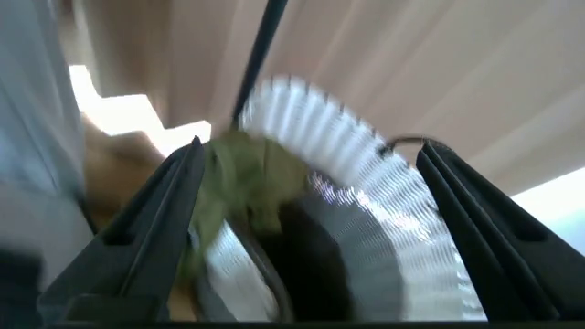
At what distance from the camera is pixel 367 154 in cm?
46.0

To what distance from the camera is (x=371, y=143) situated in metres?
0.450
